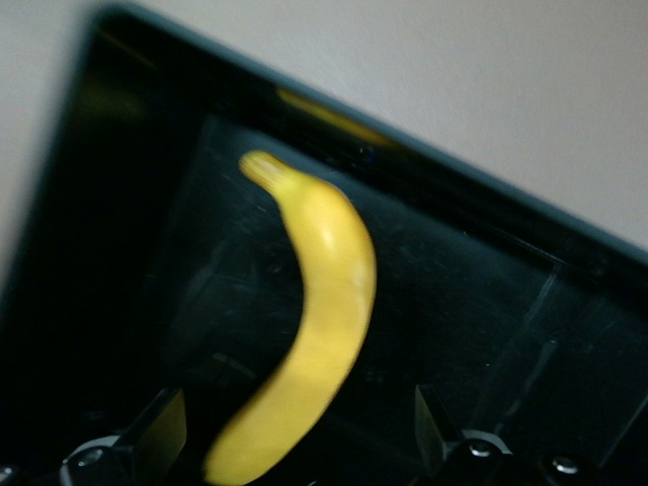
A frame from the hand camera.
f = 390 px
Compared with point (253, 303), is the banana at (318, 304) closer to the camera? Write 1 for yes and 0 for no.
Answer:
1
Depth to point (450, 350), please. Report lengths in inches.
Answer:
9.4 in.
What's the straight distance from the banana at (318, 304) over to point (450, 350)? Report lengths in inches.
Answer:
3.7 in.
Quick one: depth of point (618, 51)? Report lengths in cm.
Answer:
20.4 cm.
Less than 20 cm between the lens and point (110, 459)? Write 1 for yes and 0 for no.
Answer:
1
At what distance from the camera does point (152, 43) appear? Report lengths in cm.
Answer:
13.0 cm.
